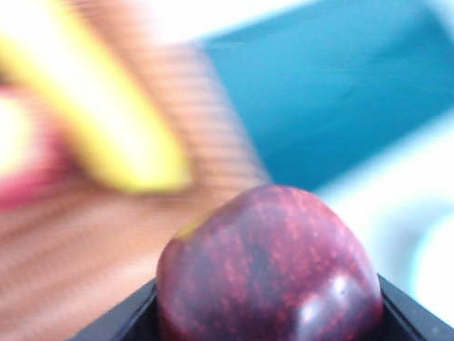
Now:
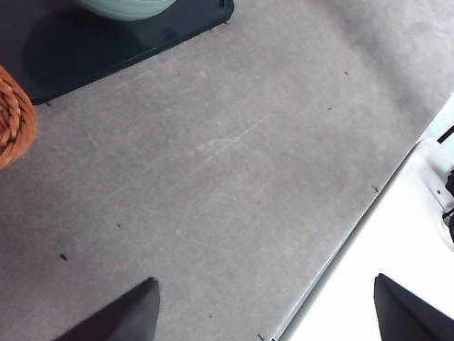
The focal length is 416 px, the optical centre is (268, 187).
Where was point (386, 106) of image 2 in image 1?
out of view
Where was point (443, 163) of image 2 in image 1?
out of view
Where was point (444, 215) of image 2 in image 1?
out of view
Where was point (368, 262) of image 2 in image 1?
out of view
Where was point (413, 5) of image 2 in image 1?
out of view
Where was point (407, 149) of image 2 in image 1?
out of view
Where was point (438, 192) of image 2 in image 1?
out of view
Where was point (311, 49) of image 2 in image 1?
out of view
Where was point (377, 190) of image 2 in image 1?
out of view
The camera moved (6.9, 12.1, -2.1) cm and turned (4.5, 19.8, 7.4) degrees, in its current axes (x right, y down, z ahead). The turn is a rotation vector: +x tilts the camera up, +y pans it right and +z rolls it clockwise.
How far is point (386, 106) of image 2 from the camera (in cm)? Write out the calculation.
In image 1: out of view, so can't triangulate
Estimated depth ≈ 54.5 cm
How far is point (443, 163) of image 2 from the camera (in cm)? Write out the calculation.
In image 1: out of view, so can't triangulate
Estimated depth ≈ 55.4 cm
